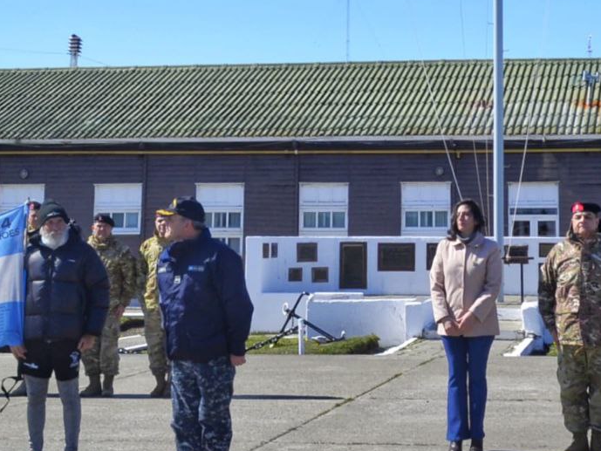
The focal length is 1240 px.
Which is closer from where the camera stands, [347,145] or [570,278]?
[570,278]

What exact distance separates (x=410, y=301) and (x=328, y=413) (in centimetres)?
1162

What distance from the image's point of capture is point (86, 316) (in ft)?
27.3

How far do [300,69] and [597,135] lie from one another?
11.6 m

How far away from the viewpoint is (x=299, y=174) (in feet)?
118

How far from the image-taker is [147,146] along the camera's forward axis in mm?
36795

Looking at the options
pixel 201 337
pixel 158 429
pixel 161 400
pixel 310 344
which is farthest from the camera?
pixel 310 344

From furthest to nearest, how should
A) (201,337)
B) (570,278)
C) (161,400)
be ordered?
1. (161,400)
2. (570,278)
3. (201,337)

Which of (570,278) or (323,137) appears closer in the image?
(570,278)

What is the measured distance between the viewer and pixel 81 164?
37246 mm

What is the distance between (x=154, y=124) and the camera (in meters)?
37.7

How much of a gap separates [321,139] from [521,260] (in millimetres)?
11898

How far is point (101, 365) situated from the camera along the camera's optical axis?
12960 millimetres

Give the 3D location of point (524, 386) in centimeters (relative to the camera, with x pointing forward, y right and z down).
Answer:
(1317, 236, 169)

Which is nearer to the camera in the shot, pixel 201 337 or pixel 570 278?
pixel 201 337

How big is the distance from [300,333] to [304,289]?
24.1ft

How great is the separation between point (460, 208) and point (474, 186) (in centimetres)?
2602

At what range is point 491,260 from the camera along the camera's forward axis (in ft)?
30.0

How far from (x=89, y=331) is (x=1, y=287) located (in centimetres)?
160

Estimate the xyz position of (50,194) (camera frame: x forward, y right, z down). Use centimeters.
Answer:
(3730, -755, -92)

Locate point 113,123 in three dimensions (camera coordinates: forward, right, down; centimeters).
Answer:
(3799, -575, -314)

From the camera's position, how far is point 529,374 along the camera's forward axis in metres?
14.3

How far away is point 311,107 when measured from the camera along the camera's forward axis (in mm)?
38057
